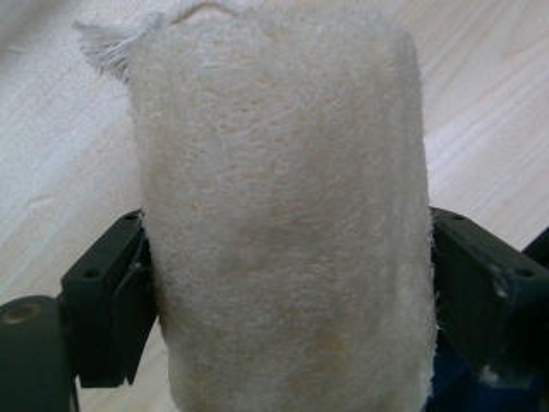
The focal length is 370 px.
The spot at (388, 318) and the spot at (115, 155): which of them is farther from the lens? Use a full sentence. -> Between the spot at (388, 318) and the spot at (115, 155), the more distant from the lens is the spot at (115, 155).
What's the depth to the spot at (143, 268), in m? Use a full sentence. -> The picture puts the spot at (143, 268) at a depth of 0.077 m.
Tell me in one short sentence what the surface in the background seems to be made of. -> It seems to be made of light-coloured wood.
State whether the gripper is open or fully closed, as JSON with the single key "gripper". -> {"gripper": "open"}
The spot at (450, 356) vs the pale loofah sponge at (283, 215): is the first one farther from the camera? -> yes
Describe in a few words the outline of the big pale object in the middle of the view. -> Rounded rectangle
